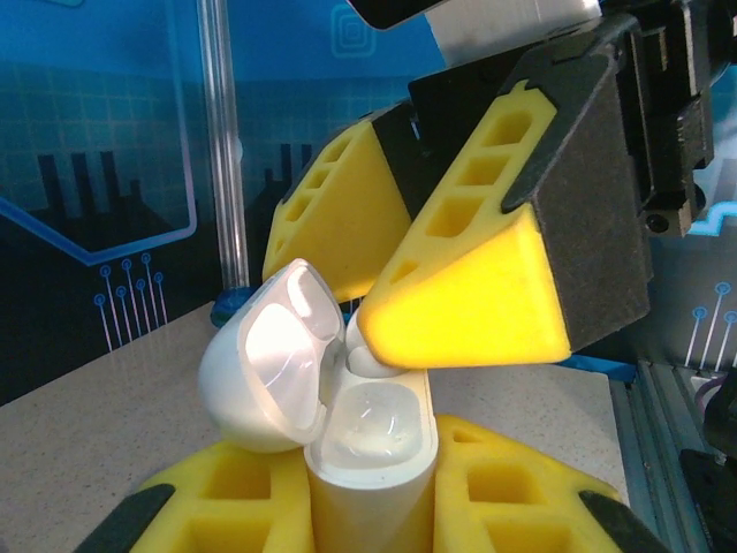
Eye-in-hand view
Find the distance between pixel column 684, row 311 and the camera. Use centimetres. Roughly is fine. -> 62 centimeters
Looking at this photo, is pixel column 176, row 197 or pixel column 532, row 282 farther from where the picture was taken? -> pixel column 176, row 197
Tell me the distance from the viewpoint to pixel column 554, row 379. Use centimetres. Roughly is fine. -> 61 centimeters
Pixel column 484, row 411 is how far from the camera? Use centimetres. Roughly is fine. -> 55 centimeters
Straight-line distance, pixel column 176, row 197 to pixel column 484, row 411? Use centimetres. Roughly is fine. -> 60 centimeters
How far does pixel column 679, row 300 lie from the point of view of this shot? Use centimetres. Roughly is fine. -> 62 centimeters
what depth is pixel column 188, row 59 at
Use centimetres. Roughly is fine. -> 75 centimeters
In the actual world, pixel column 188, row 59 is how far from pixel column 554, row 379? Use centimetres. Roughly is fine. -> 77 centimeters
